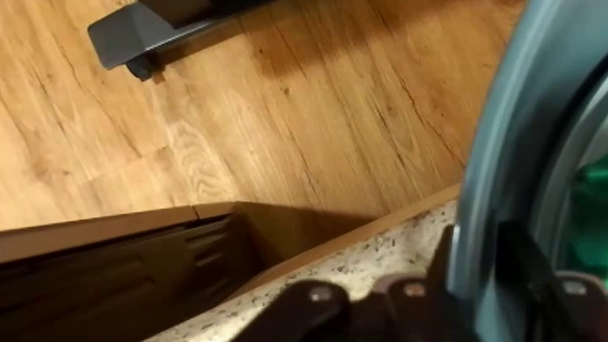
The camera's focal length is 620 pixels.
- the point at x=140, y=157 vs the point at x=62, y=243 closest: the point at x=62, y=243
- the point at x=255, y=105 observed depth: 1127 millimeters
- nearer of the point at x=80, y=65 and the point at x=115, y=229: the point at x=115, y=229
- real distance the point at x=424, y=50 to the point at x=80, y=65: 611 millimeters
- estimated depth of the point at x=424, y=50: 1089 millimeters
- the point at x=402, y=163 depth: 1083 millimeters
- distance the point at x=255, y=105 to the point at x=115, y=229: 558 millimeters
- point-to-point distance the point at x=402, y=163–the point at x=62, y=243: 691 millimeters
